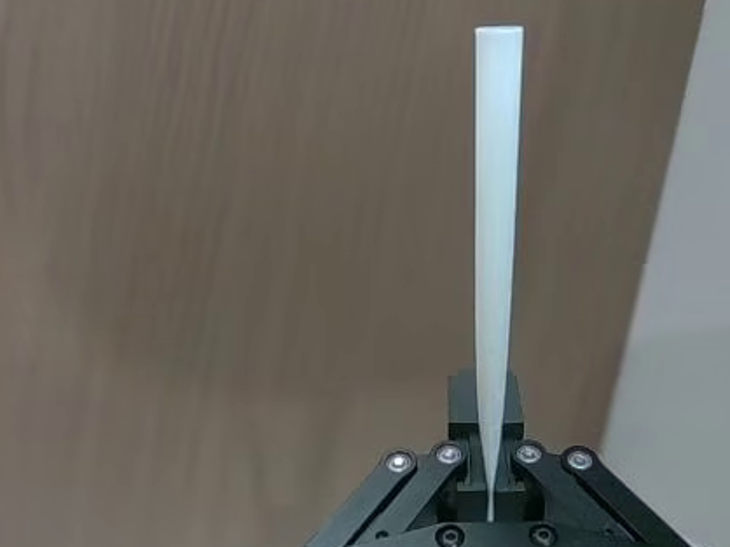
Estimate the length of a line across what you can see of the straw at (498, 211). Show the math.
True size ≈ 9.4 cm
Opposite edges: (498, 27), (498, 453)
Apparent size = 453 - 27 = 426 px
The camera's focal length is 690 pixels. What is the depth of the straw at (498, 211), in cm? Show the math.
Depth = focal length * true size / apparent size = 690 * 9.4 / 426 = 15.2 cm
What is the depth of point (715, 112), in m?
0.636
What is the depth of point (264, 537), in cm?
43.5
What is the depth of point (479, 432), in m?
0.161
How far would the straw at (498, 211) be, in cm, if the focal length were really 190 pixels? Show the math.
Depth = focal length * true size / apparent size = 190 * 9.4 / 426 = 4.2 cm
